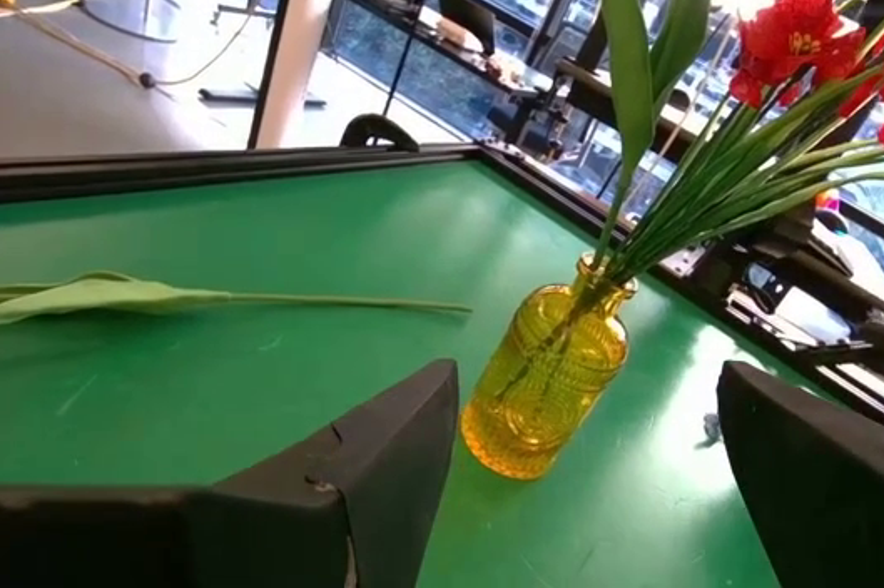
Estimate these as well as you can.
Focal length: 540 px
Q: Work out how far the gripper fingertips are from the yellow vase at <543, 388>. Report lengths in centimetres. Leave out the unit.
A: 18.2
